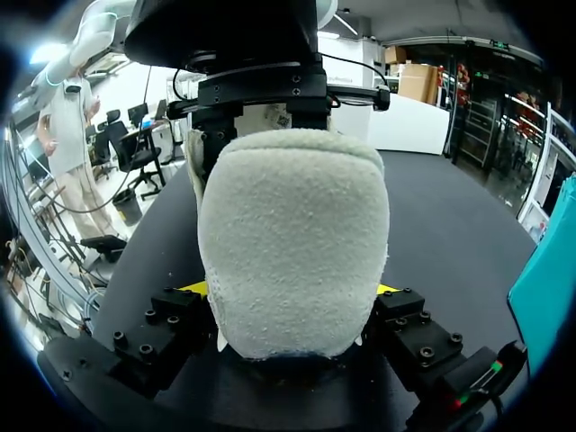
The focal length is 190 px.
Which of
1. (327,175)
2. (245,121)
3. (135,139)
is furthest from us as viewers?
(135,139)

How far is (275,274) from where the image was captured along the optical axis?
5.7 centimetres

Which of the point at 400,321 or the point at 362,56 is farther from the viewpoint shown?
the point at 362,56

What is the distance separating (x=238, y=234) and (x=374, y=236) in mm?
43

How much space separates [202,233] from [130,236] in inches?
70.30

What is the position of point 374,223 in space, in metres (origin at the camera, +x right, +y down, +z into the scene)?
(0.027, 0.004, 0.057)

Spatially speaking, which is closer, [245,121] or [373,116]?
[245,121]

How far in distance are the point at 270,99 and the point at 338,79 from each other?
4488 millimetres

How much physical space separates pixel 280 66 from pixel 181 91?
2.200 metres

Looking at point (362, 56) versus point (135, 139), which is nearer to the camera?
point (135, 139)

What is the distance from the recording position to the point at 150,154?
157.1 centimetres

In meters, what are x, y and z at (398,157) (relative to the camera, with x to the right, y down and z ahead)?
(0.247, -0.124, 0.370)

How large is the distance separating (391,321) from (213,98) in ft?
0.485

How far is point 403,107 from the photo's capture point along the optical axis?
0.338 meters

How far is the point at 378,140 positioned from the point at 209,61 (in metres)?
0.415

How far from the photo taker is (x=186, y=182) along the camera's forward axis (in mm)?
281

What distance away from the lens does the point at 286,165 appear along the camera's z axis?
0.173 feet

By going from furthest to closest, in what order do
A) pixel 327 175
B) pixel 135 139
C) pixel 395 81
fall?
1. pixel 395 81
2. pixel 135 139
3. pixel 327 175

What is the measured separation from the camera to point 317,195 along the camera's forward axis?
2.11 inches

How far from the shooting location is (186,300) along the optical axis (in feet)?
0.223

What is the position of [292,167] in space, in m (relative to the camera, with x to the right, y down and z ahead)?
(0.001, -0.013, 0.053)

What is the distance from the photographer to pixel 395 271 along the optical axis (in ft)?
0.459

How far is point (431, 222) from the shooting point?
0.189m
